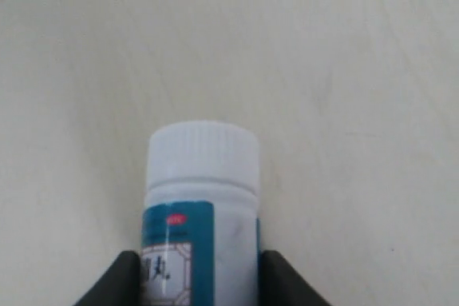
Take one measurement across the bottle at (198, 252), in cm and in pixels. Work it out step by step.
Real size ≈ 3.2 cm
Edges: (141, 252), (258, 252)
Apparent size = 258 - 141 = 117 px
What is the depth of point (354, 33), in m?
0.154
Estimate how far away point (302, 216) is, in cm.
13.5
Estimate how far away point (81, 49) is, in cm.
17.7
